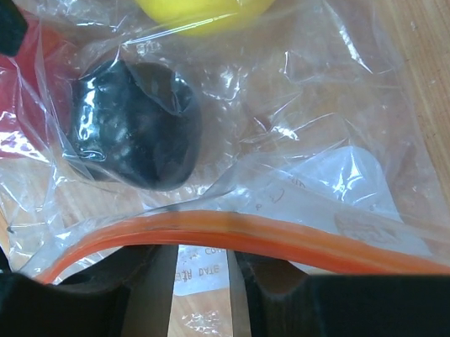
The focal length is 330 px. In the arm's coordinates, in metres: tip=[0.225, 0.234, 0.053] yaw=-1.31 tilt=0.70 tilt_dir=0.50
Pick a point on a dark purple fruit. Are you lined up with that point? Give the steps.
Dark purple fruit: pixel (135, 132)
Where the gripper would land, going straight down: (216, 200)
Error right in the image ≈ -0.027 m
Error up in the image ≈ 0.040 m
Image right, in the arm's axes = (cos(yaw), sin(yaw)) = (cos(-1.31), sin(-1.31)) = (0.258, -0.966)
Image up, in the arm's axes = (-sin(yaw), cos(yaw)) = (0.966, 0.258)
Move = error right × image right + error up × image up = -0.027 × (0.258, -0.966) + 0.040 × (0.966, 0.258) = (0.032, 0.036) m
Target = tip + move = (0.225, 0.234) + (0.032, 0.036) = (0.257, 0.270) m
Distance to move = √(0.032² + 0.036²) = 0.048 m
Lined up (within 0.02 m)? 0.048 ≥ 0.02, so no
